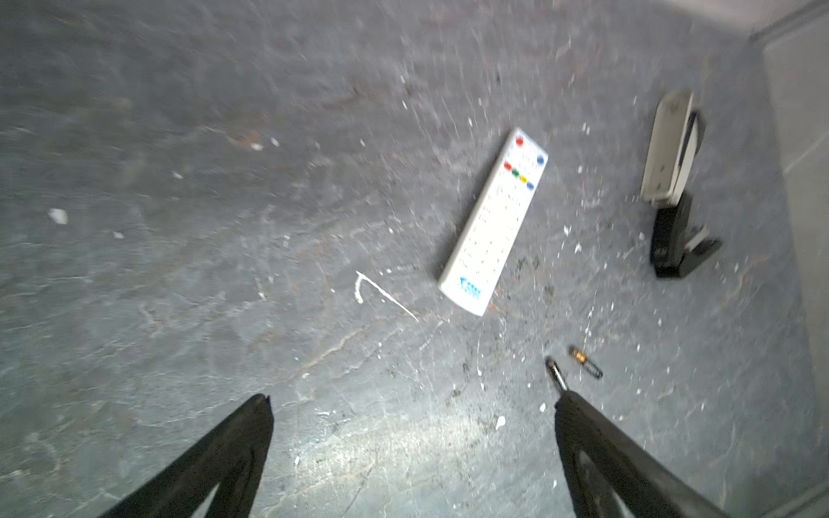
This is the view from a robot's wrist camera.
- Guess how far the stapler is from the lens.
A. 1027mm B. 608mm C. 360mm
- C
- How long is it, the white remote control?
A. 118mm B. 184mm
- B
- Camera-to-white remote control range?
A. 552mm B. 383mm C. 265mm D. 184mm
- C
